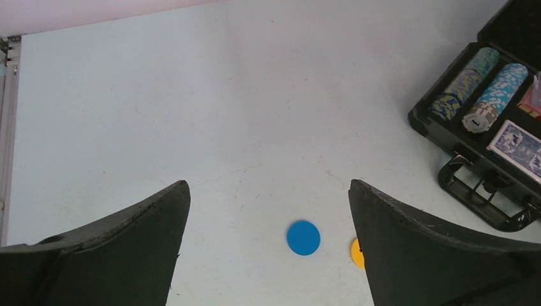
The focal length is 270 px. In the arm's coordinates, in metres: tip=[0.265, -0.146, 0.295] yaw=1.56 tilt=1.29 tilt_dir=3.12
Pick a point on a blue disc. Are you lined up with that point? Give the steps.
Blue disc: pixel (303, 233)
Spot straight below the gripper: (265, 241)
Gap right in the picture ≈ 0.058 m
Gap up in the picture ≈ 0.012 m
Picture right, in the arm's axes = (cos(yaw), sin(yaw)) = (cos(1.56), sin(1.56)) = (0.011, 1.000)
Picture up, in the arm's axes = (-sin(yaw), cos(yaw)) = (-1.000, 0.011)
Move = gap right × picture right + gap up × picture up = 0.058 × (0.011, 1.000) + 0.012 × (-1.000, 0.011) = (-0.011, 0.058) m
Goal = tip + move = (0.265, -0.146) + (-0.011, 0.058) = (0.254, -0.088) m
Length of the move = √((-0.011)² + 0.058²) = 0.059 m
Lined up (within 0.02 m)? 0.059 ≥ 0.02, so no
